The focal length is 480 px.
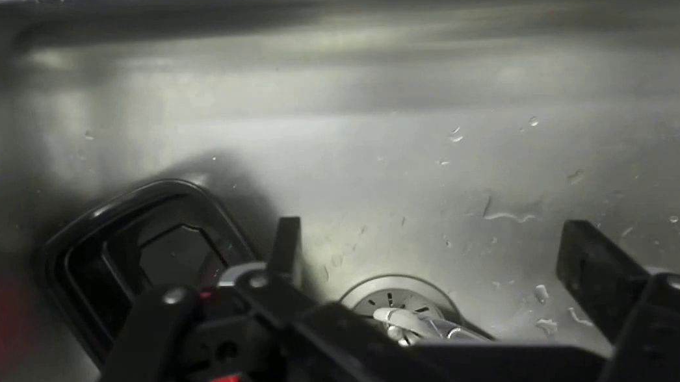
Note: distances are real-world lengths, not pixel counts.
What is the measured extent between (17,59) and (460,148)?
32.7 centimetres

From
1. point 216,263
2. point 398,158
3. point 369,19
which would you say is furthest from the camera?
point 216,263

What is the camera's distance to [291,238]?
5.56 inches

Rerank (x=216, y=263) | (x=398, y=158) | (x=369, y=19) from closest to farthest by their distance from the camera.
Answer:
(x=369, y=19)
(x=398, y=158)
(x=216, y=263)

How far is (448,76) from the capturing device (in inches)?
13.16

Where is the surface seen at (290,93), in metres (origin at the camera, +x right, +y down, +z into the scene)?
(-0.036, -0.071, 0.346)

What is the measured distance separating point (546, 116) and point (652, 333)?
10.81 inches

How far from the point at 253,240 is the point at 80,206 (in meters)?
0.139

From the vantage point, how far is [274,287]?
11.4cm

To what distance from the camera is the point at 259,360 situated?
0.118 m

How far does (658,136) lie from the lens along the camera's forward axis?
1.099 feet

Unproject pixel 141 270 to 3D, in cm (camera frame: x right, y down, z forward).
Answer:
(-16.1, 6.4, 39.1)

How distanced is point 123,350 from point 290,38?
27.9 cm

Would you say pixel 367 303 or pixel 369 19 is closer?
pixel 369 19

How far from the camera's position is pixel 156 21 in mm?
333

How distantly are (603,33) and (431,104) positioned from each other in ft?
0.403

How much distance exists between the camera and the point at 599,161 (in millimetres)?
344

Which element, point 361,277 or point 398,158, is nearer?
point 398,158

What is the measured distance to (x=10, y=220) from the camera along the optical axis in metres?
0.350

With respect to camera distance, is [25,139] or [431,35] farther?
[25,139]

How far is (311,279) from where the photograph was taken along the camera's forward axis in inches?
15.44

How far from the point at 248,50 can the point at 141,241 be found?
0.173 metres

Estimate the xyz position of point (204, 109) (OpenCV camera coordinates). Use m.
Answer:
(-0.101, -0.061, 0.354)
